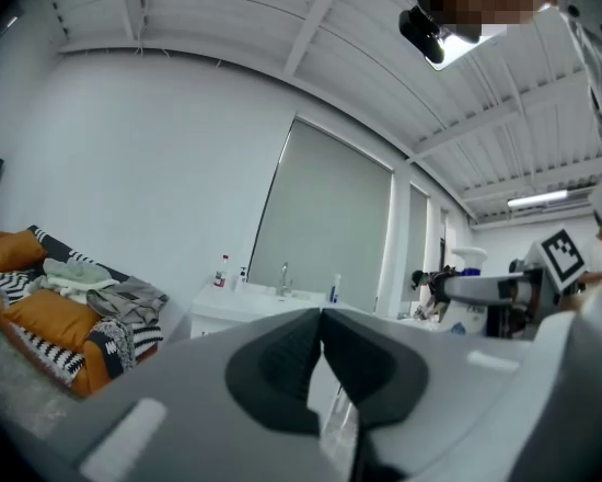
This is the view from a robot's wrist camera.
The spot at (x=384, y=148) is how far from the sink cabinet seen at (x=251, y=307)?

About 224.4 cm, straight-line.

